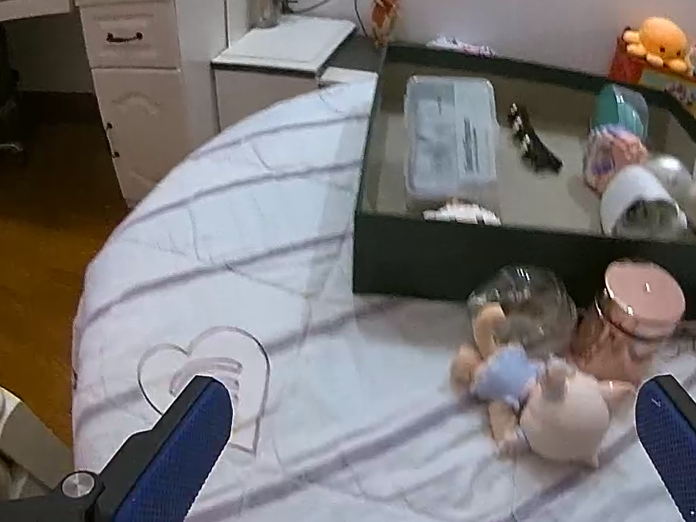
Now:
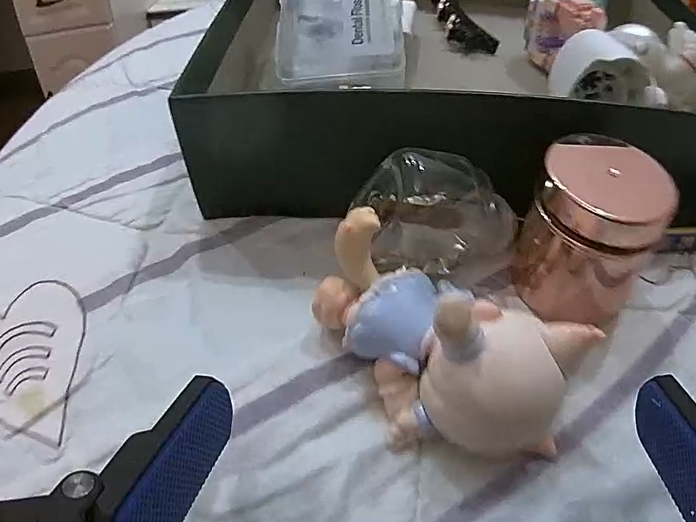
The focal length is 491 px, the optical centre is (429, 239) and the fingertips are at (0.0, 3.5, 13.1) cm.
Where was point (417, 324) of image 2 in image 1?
[520, 379]
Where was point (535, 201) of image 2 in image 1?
[595, 303]
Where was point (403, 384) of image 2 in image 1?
[507, 417]
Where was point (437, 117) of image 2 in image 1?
[535, 244]
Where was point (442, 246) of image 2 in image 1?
[529, 328]
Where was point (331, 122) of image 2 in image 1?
[465, 242]
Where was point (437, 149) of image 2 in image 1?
[535, 265]
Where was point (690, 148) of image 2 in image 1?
out of view
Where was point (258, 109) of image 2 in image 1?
[417, 229]
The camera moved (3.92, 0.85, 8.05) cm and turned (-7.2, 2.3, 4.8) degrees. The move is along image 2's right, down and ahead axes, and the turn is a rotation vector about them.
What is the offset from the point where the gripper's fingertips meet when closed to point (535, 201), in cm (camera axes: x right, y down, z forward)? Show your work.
Same point in image 1: (595, 303)
Lens distortion: too large to triangulate
Estimated depth ≈ 15.2 cm
Right of the camera = (x - centre x) · depth / focal length = (535 - 429) · 15.2 / 491 = 3.3 cm
Down from the camera = (y - centre y) · depth / focal length = (201 - 239) · 15.2 / 491 = -1.2 cm
Offset = (right, down, depth) - fingertips = (3.3, -1.2, 15.2) - (0.0, 3.5, 13.1) = (3.3, -4.7, 2.1) cm
If I closed now, would that point be between the fingertips? no
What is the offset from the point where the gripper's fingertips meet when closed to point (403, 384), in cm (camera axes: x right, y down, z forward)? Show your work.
Same point in image 1: (507, 417)
Lens distortion: too large to triangulate
Estimated depth ≈ 13.3 cm
Right of the camera ≈ -0.7 cm
Down from the camera ≈ 4.1 cm
Offset = (right, down, depth) - fingertips = (-0.7, 4.1, 13.3) - (0.0, 3.5, 13.1) = (-0.7, 0.6, 0.2) cm
If I closed now, would that point be between the fingertips? yes
